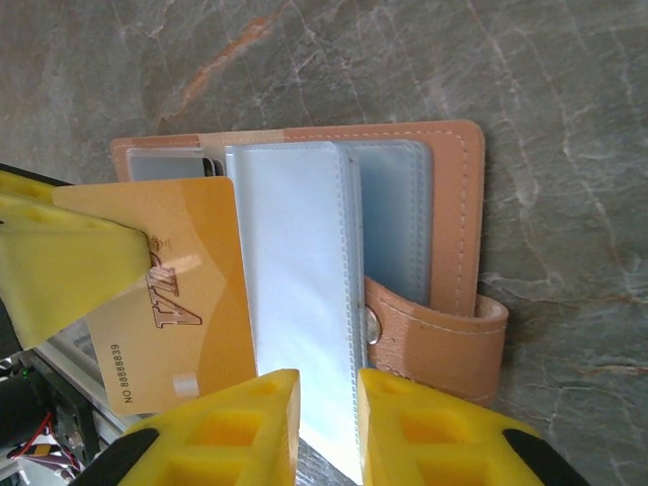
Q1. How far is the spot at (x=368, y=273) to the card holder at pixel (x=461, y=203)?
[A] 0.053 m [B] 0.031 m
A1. B

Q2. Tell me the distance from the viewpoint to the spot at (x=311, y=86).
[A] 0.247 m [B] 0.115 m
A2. B

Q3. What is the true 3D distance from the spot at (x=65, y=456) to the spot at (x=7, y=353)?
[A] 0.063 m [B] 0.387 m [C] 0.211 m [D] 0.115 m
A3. B

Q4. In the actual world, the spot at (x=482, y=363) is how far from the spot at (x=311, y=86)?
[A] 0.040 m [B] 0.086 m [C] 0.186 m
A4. B

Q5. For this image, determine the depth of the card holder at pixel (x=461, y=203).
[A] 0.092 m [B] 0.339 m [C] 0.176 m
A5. A

